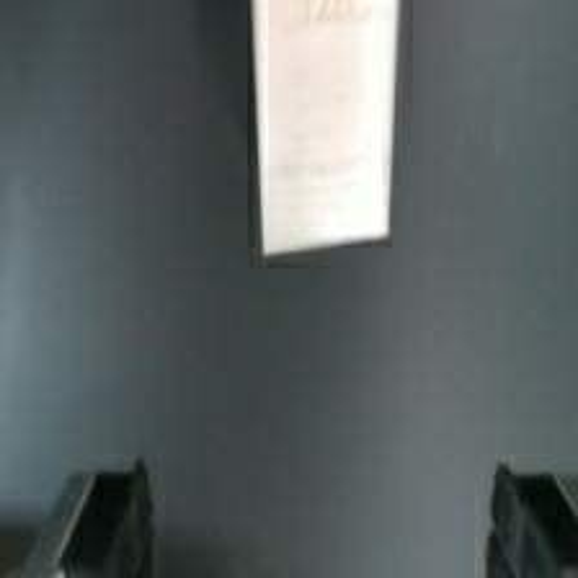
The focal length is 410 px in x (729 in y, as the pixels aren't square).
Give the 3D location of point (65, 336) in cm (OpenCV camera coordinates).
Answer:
(-7.3, 0.9, 13.2)

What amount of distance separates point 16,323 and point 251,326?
0.07m

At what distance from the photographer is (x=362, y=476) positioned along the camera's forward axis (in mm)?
157

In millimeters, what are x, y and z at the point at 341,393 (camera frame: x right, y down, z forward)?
(18, 22, 147)

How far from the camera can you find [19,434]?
0.455 feet

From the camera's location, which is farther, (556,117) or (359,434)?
(359,434)

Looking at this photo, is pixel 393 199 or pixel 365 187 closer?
pixel 365 187

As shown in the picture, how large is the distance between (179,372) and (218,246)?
0.097 feet

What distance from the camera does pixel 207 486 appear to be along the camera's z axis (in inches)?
5.95

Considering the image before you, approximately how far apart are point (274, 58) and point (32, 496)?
4.99 inches

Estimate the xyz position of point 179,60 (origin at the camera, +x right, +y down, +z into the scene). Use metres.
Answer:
(-0.032, -0.035, 0.115)

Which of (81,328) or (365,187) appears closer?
(365,187)

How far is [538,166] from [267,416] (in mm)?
102

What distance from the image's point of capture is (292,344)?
5.51 inches

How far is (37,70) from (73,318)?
0.142 feet

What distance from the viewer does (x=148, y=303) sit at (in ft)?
0.43

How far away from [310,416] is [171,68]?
0.08 m

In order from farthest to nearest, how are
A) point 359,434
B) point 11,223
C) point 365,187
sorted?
point 359,434 → point 11,223 → point 365,187

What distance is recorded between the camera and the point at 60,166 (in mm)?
119

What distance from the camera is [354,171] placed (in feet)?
0.31

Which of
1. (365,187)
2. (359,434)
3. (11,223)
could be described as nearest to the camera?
(365,187)

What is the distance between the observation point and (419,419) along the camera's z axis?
15.3 centimetres

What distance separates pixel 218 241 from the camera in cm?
12.8
